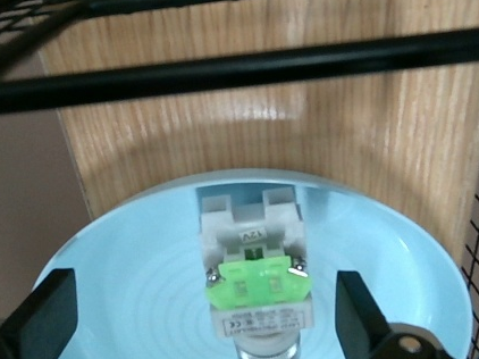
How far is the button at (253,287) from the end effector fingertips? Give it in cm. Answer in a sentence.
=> The button at (253,287) sits 2.1 cm from the gripper's fingertips.
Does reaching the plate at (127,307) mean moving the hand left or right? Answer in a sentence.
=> Relative to the gripper, the plate at (127,307) is on the left.
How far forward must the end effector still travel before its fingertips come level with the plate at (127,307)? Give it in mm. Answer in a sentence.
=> Ignoring sideways offset, the plate at (127,307) is ahead of the fingertips along the approach axis by 30 mm.
